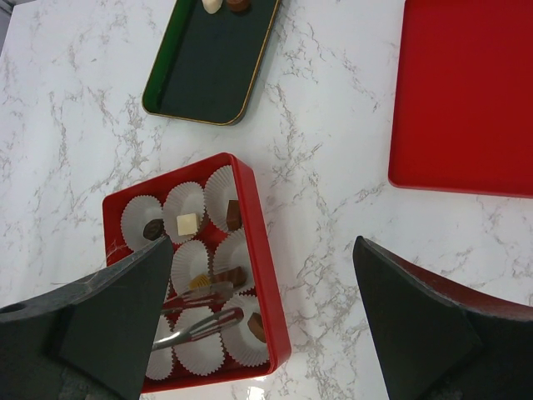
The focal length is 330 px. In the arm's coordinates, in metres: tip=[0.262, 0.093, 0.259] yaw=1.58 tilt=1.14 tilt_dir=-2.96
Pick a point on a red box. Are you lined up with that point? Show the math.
Red box: at (198, 171)
Spot straight below the gripper: (339, 267)
Error right in the image ≈ -0.164 m
Error up in the image ≈ 0.123 m
Image right, in the arm's axes = (cos(yaw), sin(yaw)) = (cos(1.58), sin(1.58)) = (-0.009, 1.000)
Image up, in the arm's axes = (-sin(yaw), cos(yaw)) = (-1.000, -0.009)
Move = error right × image right + error up × image up = -0.164 × (-0.009, 1.000) + 0.123 × (-1.000, -0.009) = (-0.122, -0.165) m
Target = tip + move = (0.262, 0.093) + (-0.122, -0.165) = (0.140, -0.072) m
Distance to move = √((-0.122)² + (-0.165)²) = 0.205 m
Lined up (within 0.02 m)? 0.205 ≥ 0.02, so no
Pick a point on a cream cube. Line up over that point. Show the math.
Cream cube: at (187, 222)
Spot straight below the gripper: (339, 267)
Error right in the image ≈ -0.191 m
Error up in the image ≈ 0.062 m
Image right, in the arm's axes = (cos(yaw), sin(yaw)) = (cos(1.58), sin(1.58)) = (-0.009, 1.000)
Image up, in the arm's axes = (-sin(yaw), cos(yaw)) = (-1.000, -0.009)
Move = error right × image right + error up × image up = -0.191 × (-0.009, 1.000) + 0.062 × (-1.000, -0.009) = (-0.060, -0.192) m
Target = tip + move = (0.262, 0.093) + (-0.060, -0.192) = (0.202, -0.099) m
Distance to move = √((-0.060)² + (-0.192)²) = 0.201 m
Lined up before the move (within 0.02 m)? 0.201 ≥ 0.02, so no
